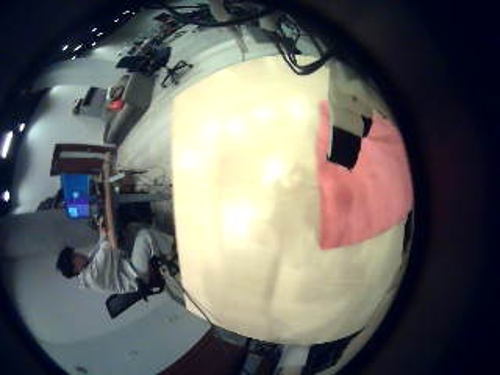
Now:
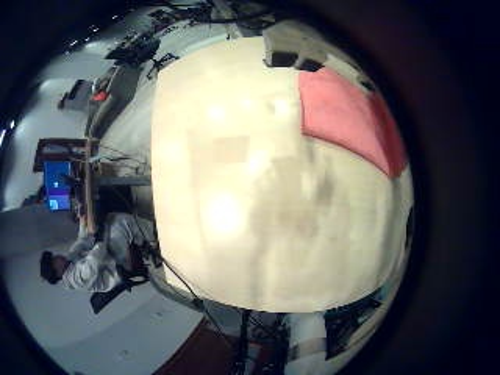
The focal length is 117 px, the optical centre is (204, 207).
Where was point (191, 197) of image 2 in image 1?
[213, 259]
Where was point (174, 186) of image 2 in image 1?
[198, 245]
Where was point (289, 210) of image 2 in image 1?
[294, 285]
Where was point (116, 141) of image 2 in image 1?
[134, 151]
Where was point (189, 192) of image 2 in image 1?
[212, 255]
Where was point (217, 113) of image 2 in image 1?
[243, 184]
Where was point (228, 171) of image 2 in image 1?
[249, 248]
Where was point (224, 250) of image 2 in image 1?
[238, 301]
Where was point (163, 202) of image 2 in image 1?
[187, 253]
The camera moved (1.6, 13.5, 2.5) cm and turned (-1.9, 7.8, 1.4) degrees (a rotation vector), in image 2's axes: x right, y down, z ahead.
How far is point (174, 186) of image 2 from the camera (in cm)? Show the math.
In image 1: (198, 245)
Lens distortion: small
Without the rotation = (198, 245) rotated by (1.9, -7.8, -1.4) degrees = (183, 242)
Disparity in y = 242 − 186 = 56 px
Pixels from centre = 242 − 207 = 35 px
Depth = (focal length × move down − pixels from centre × move ahead) / disparity = (117 × 13.5 − 35 × 2.5) / 56 = (1579.5 − 87.5) / 56 = 1492 / 56 = 26.6 cm
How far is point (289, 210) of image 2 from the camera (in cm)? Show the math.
In image 1: (294, 285)
Lens distortion: too large to triangulate
Depth by eye ≈ 16.0 cm
